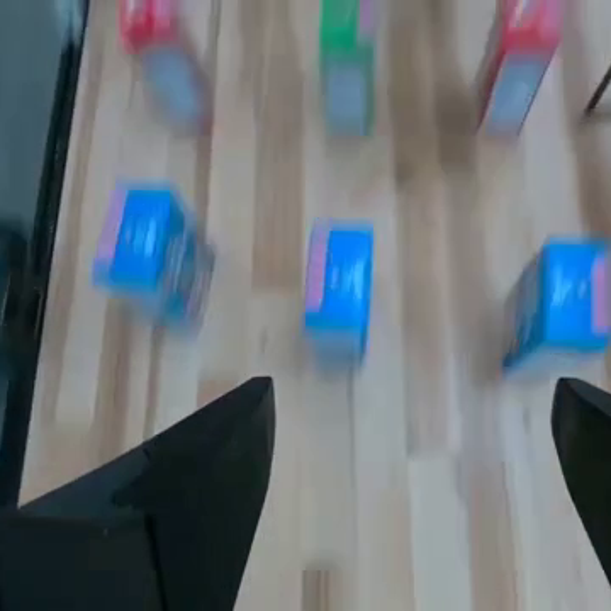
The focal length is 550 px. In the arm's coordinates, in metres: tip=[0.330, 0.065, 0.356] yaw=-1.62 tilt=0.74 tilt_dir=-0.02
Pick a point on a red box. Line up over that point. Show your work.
Red box: at (523, 39)
Where the gripper would land: (391, 499)
Gap right in the image: about 0.107 m
Gap up in the image: about 0.337 m
Image right, in the arm's axes = (cos(yaw), sin(yaw)) = (cos(-1.62), sin(-1.62)) = (-0.049, -0.999)
Image up, in the arm's axes = (-sin(yaw), cos(yaw)) = (0.999, -0.049)
Move = gap right * image right + gap up * image up = 0.107 * (-0.049, -0.999) + 0.337 * (0.999, -0.049) = (0.331, -0.123) m
Target = tip + move = (0.330, 0.065) + (0.331, -0.123) = (0.661, -0.058) m
Distance to move = sqrt(0.331^2 + (-0.123)^2) = 0.353 m
Lined up already (within 0.02 m)? 0.353 >= 0.02, so no
